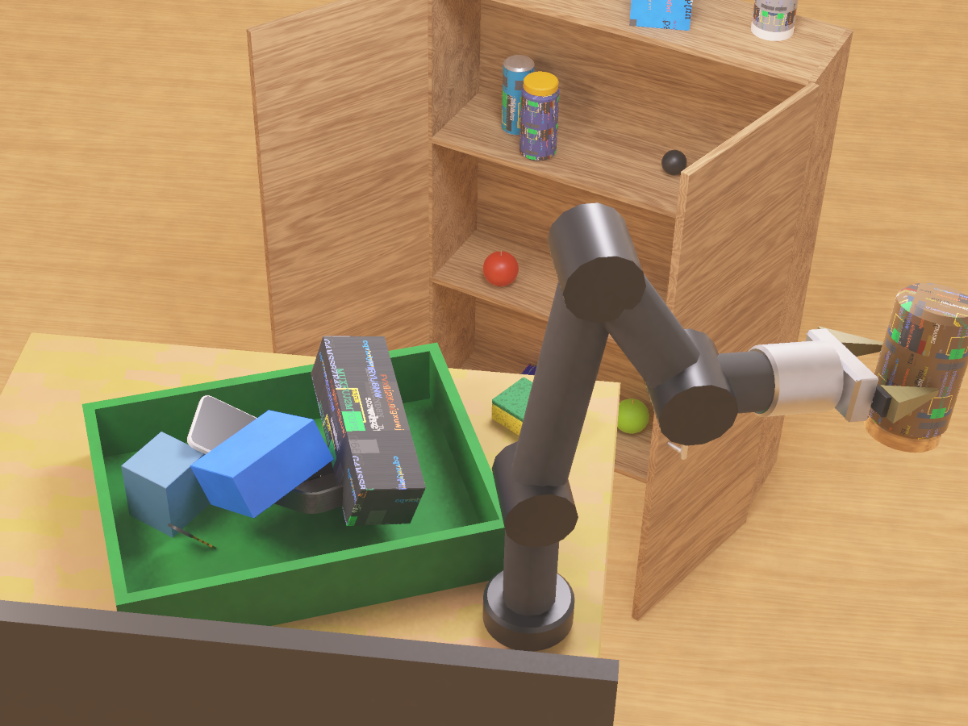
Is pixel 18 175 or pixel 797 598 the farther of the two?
pixel 18 175

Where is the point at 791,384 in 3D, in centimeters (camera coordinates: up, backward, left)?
(-1.9, -148.3, -26.9)

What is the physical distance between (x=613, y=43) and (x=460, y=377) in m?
1.047

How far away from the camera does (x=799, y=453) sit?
10.640 feet

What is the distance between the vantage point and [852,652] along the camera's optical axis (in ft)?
9.417

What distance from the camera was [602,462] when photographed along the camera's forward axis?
1.894 metres

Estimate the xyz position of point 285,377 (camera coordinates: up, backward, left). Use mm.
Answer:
(-16, -1884, 220)

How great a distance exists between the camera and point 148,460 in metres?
1.773

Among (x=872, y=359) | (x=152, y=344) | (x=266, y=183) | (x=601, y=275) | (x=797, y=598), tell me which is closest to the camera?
(x=601, y=275)

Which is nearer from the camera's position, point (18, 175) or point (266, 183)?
point (266, 183)

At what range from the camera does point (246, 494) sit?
66.20 inches

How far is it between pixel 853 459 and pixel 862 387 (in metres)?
1.788

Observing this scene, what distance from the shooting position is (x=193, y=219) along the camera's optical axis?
379.0 cm

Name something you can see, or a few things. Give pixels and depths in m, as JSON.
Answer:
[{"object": "box", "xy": [261, 463], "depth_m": 1.689}]

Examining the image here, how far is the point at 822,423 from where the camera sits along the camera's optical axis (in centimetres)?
330.9

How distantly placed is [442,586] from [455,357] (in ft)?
5.374

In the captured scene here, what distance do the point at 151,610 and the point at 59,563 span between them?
175mm

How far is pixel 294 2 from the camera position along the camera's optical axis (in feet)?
14.956
